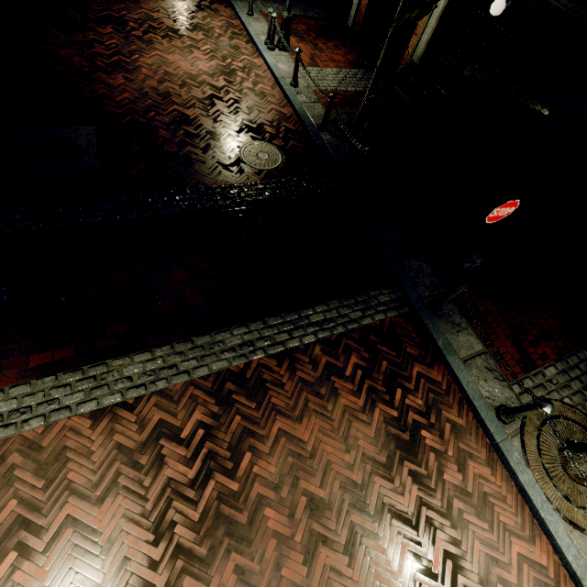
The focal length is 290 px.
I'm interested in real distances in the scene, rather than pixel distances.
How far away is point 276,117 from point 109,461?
8.03 m

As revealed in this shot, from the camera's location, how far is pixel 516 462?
436 cm

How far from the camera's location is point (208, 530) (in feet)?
11.2

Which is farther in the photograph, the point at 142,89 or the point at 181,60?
the point at 181,60

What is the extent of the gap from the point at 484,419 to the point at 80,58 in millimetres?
11694

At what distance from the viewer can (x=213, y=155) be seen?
257 inches

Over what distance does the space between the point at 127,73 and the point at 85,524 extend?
9235mm

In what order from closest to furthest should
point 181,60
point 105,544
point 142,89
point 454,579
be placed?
1. point 105,544
2. point 454,579
3. point 142,89
4. point 181,60

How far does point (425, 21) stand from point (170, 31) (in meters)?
7.62

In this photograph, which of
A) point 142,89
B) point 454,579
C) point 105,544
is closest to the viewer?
point 105,544

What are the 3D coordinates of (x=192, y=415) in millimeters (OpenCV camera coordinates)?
(-1366, 1638, 3955)

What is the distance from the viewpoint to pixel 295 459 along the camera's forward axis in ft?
12.9

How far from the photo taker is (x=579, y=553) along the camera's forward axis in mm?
3924

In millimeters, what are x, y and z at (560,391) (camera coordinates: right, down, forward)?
(4679, 1710, 5137)

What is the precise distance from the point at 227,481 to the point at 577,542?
4.82m

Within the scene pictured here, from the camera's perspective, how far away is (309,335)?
191 inches

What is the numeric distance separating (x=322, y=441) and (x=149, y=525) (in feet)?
7.41

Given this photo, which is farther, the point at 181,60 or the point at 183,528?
the point at 181,60

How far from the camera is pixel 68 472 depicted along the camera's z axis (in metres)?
3.41

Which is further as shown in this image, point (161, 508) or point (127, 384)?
point (127, 384)

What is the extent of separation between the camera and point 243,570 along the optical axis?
3.30 metres

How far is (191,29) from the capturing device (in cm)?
909

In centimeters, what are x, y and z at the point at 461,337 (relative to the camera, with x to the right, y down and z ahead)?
(303, 78, 528)
